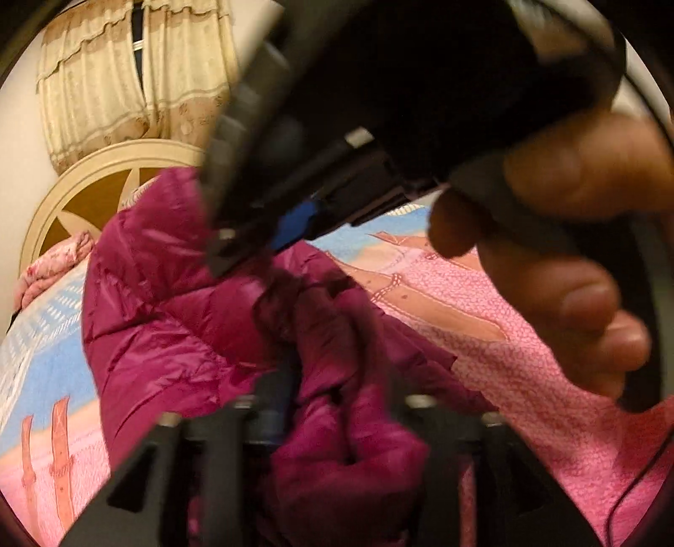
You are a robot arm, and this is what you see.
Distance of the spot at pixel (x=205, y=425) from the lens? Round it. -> roughly 7 centimeters
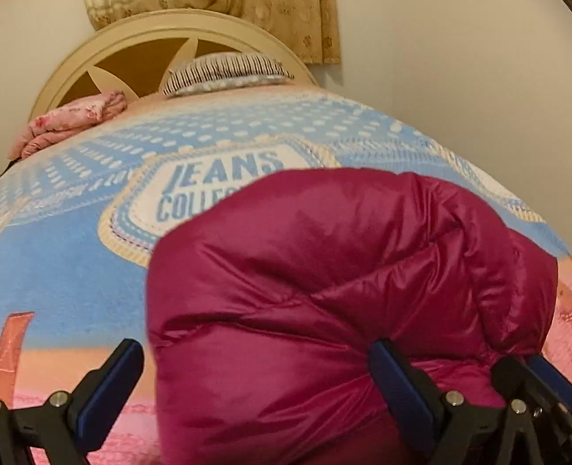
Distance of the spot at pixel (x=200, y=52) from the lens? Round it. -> roughly 121 centimeters
